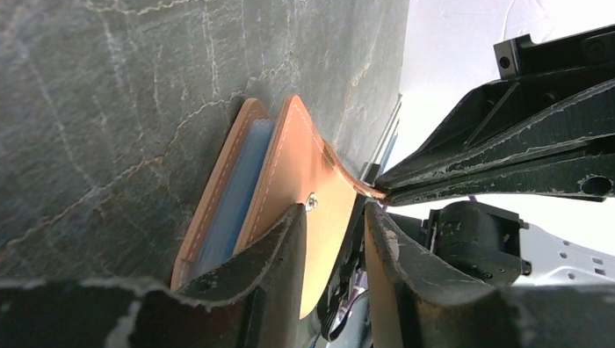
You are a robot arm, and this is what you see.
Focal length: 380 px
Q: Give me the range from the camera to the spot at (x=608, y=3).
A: 44.3 centimeters
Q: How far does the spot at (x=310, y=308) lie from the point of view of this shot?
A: 18.3 centimeters
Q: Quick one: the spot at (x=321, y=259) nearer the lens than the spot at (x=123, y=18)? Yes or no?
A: No
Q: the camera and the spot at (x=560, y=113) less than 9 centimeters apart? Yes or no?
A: No
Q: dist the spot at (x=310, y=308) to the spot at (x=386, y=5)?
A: 28.1 centimeters
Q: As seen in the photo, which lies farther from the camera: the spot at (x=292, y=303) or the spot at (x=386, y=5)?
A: The spot at (x=386, y=5)
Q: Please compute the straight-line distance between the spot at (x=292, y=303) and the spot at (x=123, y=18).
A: 8.4 centimeters
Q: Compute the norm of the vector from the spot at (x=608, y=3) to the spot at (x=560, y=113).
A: 47.2 centimeters
